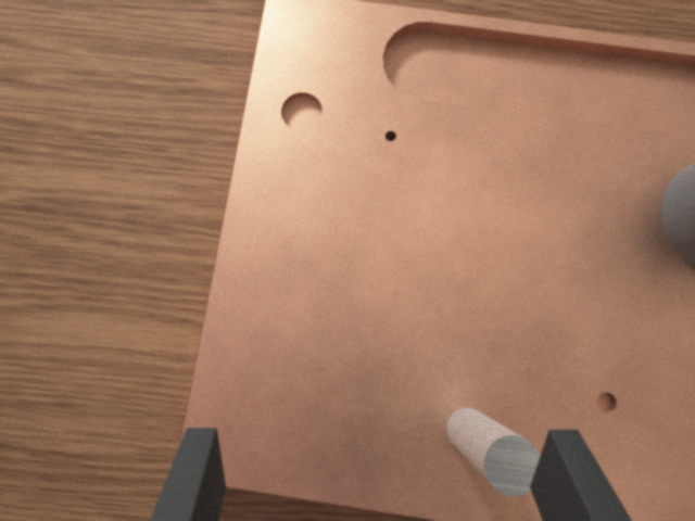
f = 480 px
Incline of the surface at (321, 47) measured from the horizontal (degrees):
0
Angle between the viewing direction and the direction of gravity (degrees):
9
